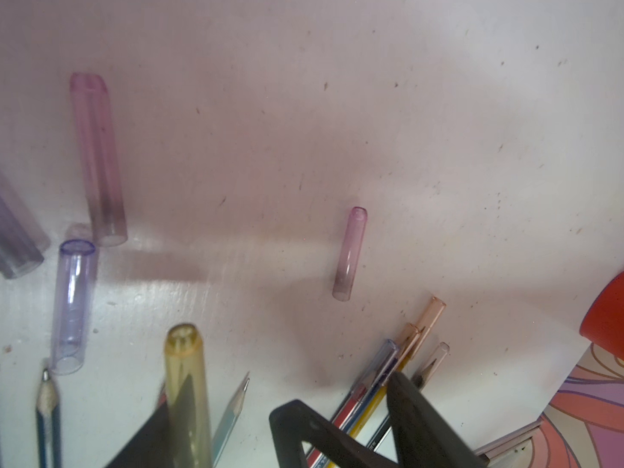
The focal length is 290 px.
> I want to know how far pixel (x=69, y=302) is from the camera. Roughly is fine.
Roughly 0.10 m.
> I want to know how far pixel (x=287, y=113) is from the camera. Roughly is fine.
Roughly 0.11 m.
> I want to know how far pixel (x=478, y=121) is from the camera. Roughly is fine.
Roughly 0.16 m.
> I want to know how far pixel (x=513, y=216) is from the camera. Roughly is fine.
Roughly 0.22 m.
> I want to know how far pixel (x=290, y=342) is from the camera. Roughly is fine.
Roughly 0.16 m.
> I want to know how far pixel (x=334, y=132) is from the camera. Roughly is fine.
Roughly 0.12 m.
